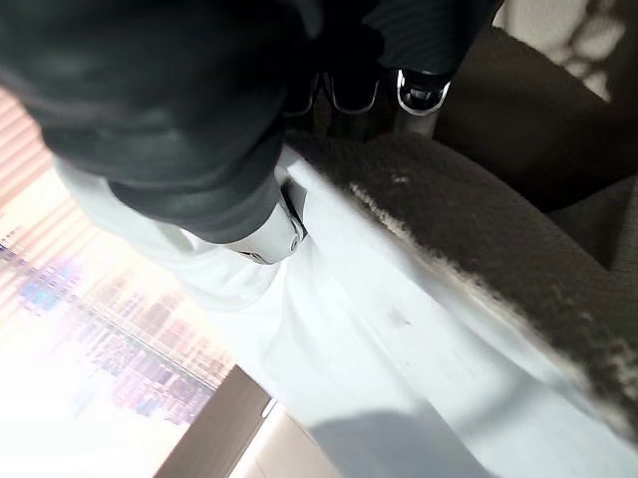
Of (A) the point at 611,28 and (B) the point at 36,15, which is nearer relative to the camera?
(B) the point at 36,15

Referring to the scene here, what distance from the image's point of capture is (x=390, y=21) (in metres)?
0.069

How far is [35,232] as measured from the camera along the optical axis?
30.05 inches

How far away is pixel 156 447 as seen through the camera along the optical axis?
34.95 inches

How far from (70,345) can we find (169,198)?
959 millimetres

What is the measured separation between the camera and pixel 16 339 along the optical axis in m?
0.743

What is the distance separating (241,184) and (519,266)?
0.071m

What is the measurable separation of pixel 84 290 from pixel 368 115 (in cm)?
94.5

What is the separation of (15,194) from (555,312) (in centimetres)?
102.0

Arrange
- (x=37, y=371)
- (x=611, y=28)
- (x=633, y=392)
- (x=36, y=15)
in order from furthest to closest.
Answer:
(x=37, y=371), (x=611, y=28), (x=633, y=392), (x=36, y=15)

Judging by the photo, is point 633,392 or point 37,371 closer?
point 633,392

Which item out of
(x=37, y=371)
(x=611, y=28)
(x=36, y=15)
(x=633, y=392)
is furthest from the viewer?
(x=37, y=371)

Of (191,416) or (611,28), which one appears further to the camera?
(191,416)

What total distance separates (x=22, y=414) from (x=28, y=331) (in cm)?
20.2

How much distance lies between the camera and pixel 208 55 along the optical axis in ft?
0.154

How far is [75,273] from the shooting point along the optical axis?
80.4 cm

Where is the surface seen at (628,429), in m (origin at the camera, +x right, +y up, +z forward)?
(0.069, -0.038, 0.065)

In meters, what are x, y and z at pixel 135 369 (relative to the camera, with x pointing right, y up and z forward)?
(-0.475, -0.327, 0.868)

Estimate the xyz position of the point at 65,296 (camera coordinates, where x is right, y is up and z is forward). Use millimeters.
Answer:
(-612, -112, 793)

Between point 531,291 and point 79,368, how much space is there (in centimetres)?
101.2

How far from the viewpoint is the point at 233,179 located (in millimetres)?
68

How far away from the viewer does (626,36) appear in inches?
4.57

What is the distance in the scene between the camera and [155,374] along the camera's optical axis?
2.923 feet
